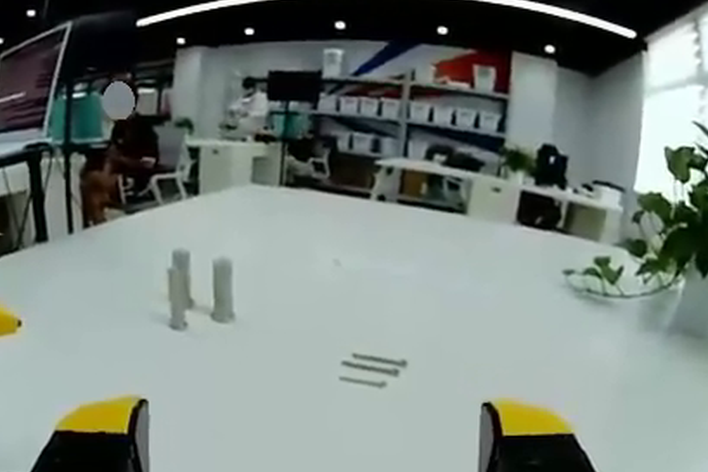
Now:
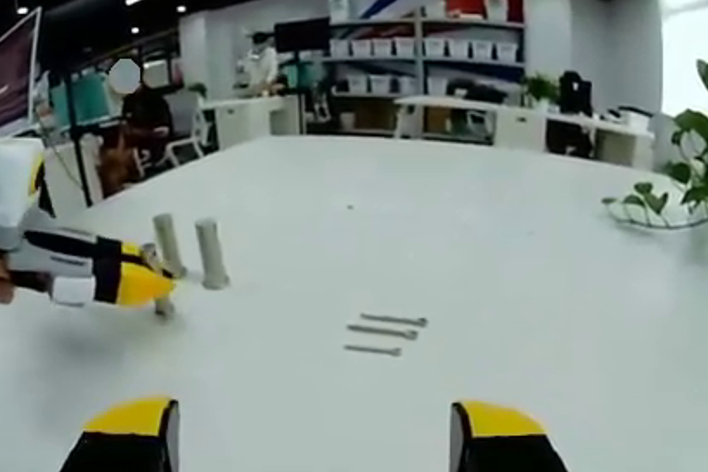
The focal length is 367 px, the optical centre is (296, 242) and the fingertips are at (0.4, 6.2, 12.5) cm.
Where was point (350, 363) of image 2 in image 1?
[341, 394]
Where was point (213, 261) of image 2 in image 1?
[224, 297]
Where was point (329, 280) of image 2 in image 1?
[322, 324]
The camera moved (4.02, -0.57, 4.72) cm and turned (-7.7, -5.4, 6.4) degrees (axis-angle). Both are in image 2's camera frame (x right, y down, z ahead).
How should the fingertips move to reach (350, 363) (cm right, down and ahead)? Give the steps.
Match in image 1: (341, 394)
Lens distortion: too large to triangulate
Estimated depth ≈ 23.9 cm
Right of the camera ≈ 3.7 cm
Down from the camera ≈ 8.2 cm
From the fingertips = (right, down, depth) - fingertips = (3.7, 8.2, 23.9) - (0.4, 6.2, 12.5) = (3.3, 2.0, 11.4) cm
Between the fingers? no
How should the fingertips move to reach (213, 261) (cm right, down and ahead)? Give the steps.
Match in image 1: (224, 297)
Lens distortion: small
Corrected for the turn = (224, 297) rotated by (7.7, 5.4, -6.4) degrees = (264, 253)
Parallax in x = 264 - 213 = 51 px
Pixels from centre = 264 - 296 = -32 px
Depth = (focal length · move right - pixels from centre · move ahead) / parallax = (367 · 4.02 - (-32) · 4.72) / 51 = (1475.34 - (-151.04)) / 51 = 1626.38 / 51 = 31.9 cm
Right of the camera ≈ -7.4 cm
Down from the camera ≈ 1.7 cm
From the fingertips = (right, down, depth) - fingertips = (-7.4, 1.7, 31.9) - (0.4, 6.2, 12.5) = (-7.8, -4.5, 19.4) cm
Between the fingers? no
